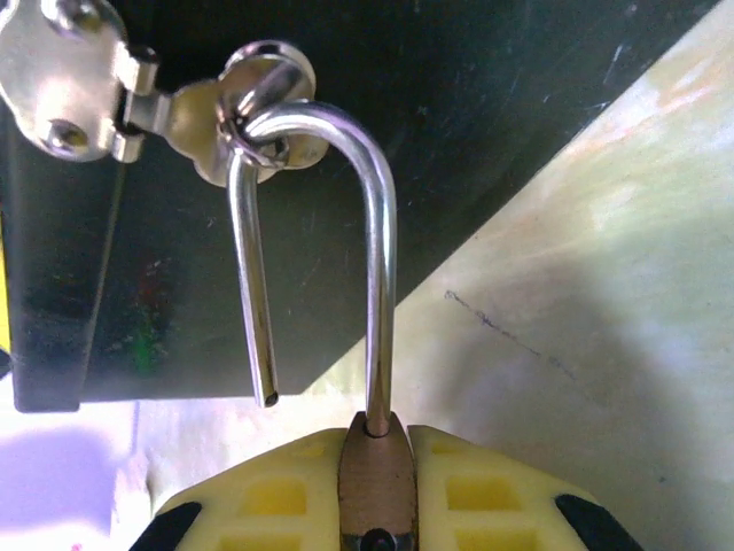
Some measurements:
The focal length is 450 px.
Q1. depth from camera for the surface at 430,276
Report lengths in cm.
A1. 11.4

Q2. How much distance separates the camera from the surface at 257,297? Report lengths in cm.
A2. 7.9

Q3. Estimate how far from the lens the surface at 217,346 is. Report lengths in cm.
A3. 12.1

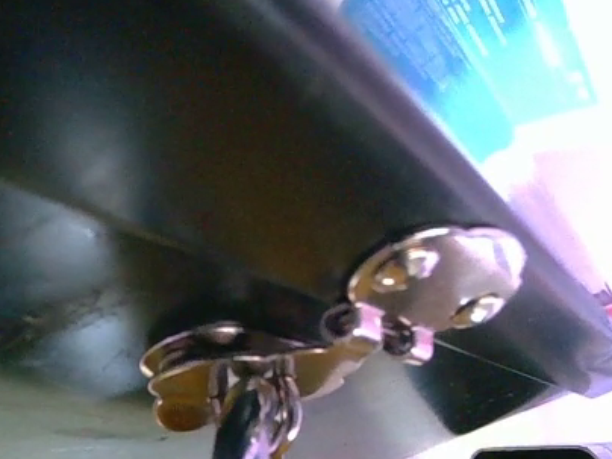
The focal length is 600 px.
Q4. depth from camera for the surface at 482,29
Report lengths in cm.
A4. 32.7

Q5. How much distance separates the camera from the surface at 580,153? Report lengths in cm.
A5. 69.9

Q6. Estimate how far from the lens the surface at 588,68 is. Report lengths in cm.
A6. 35.3

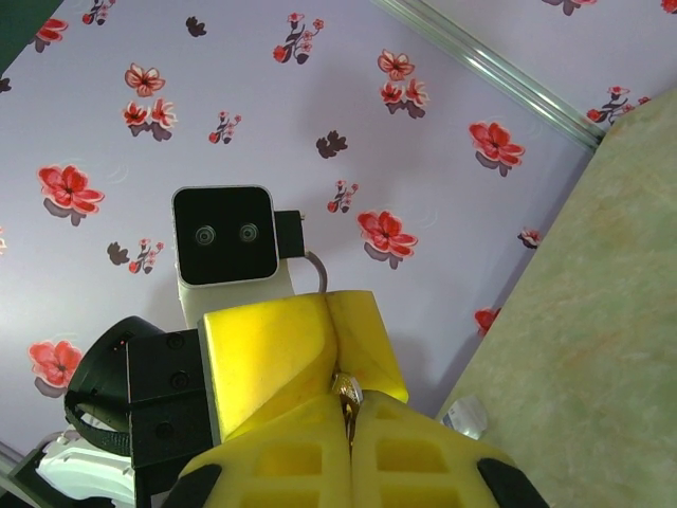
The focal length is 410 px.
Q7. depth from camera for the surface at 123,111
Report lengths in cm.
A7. 73.1

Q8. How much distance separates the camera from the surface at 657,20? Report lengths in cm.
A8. 55.4

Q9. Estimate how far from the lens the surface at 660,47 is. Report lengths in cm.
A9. 58.2

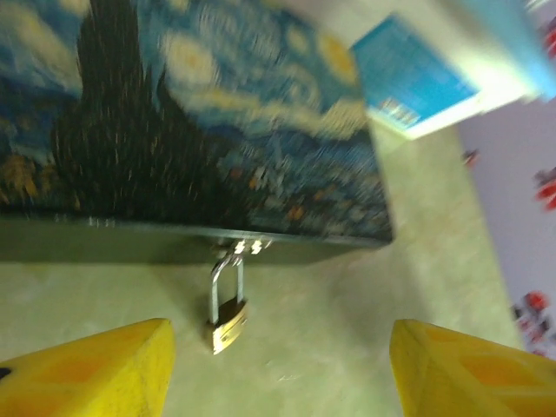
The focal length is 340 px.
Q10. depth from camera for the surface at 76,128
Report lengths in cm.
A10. 12.8

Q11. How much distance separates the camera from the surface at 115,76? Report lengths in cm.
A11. 14.5

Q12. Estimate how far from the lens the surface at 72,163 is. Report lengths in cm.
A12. 12.3

